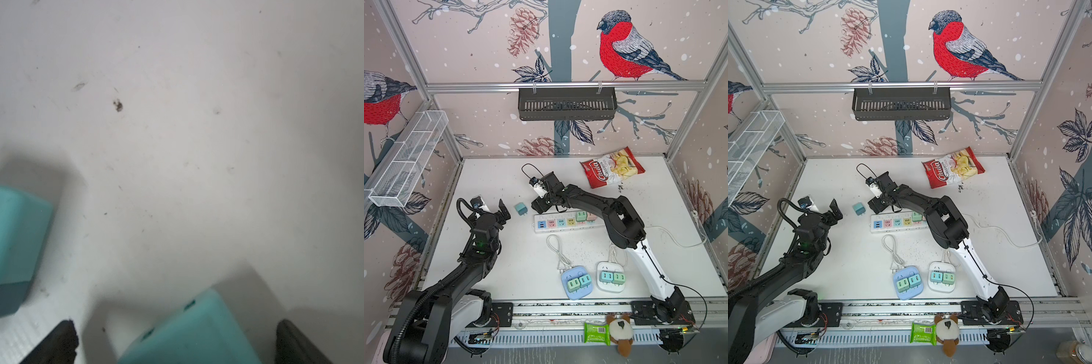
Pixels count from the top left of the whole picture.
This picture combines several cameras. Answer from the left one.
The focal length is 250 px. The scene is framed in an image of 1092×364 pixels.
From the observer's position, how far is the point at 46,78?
128 millimetres

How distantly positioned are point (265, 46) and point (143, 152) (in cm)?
8.1

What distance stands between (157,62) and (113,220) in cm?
7.8

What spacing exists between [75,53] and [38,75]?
2.2cm

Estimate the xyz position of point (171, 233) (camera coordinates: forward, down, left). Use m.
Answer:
(0.108, 0.021, 0.005)

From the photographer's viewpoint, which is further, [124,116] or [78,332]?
[124,116]

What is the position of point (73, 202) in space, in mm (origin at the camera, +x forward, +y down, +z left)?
(112, 9, 50)

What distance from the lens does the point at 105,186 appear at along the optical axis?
0.113 metres

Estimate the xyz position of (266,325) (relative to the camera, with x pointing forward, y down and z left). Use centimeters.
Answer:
(9.9, 5.4, -3.4)

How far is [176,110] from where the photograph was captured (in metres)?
0.121

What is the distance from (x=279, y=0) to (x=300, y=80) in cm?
4.7

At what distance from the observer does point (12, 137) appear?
12.0cm

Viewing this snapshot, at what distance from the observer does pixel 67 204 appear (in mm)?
111

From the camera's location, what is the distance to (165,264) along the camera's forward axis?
0.343 ft

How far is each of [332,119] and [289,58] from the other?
0.036 meters

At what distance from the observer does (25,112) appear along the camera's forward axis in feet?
0.405

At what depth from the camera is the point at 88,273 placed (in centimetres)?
10.5

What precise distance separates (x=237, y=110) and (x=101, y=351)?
116 millimetres

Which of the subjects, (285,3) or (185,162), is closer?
(185,162)

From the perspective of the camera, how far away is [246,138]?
117 millimetres

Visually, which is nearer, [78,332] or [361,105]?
[78,332]
